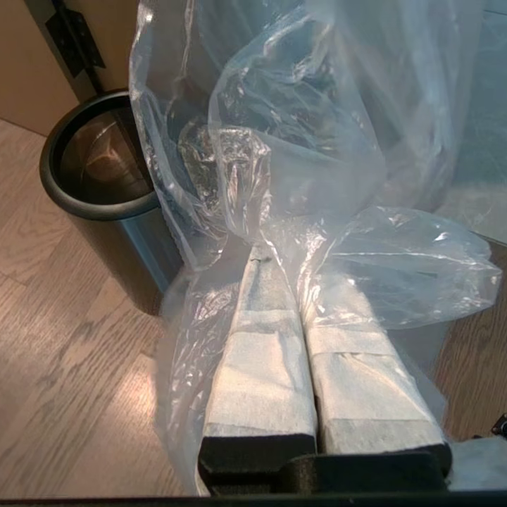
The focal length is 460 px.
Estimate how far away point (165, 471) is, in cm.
67.7
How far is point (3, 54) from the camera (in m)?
0.780
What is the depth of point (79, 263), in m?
0.839
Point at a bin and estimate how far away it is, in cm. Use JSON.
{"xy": [94, 171], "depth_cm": 61.3}
